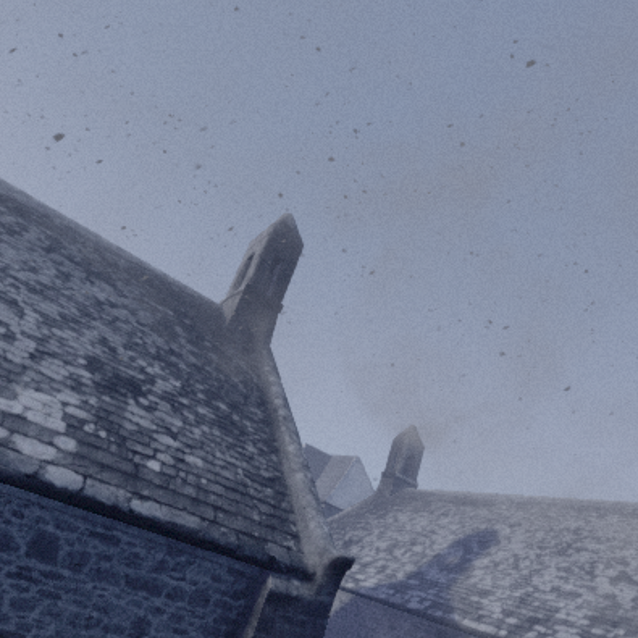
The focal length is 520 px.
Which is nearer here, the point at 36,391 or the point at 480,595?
the point at 36,391

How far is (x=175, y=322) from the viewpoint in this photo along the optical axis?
12.6 metres

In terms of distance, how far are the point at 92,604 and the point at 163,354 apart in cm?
540

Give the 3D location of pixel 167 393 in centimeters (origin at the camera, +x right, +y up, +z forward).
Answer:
(-286, -147, 975)

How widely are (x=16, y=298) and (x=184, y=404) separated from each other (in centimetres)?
343

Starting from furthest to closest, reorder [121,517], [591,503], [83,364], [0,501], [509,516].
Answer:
[509,516]
[591,503]
[83,364]
[121,517]
[0,501]

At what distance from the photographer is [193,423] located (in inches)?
371

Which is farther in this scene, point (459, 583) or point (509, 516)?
point (509, 516)

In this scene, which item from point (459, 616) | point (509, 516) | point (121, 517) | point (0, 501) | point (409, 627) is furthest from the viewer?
point (509, 516)

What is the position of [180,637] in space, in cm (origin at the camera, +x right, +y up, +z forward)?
(-195, -450, 681)

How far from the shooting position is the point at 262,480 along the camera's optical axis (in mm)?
9275

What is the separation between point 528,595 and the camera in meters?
15.2

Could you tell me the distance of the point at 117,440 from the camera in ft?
25.6

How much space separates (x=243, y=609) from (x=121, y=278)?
8360 mm

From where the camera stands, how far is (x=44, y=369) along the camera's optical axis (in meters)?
8.15

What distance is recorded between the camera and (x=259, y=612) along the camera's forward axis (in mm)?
7190

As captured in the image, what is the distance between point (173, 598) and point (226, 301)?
9.85 meters

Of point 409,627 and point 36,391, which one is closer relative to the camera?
point 36,391

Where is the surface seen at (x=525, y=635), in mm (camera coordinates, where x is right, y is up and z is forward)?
(5796, -8900, 13356)

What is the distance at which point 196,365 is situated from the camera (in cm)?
1139

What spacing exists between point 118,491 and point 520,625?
12.8m

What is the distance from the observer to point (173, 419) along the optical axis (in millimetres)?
9164

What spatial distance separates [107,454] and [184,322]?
5814 millimetres
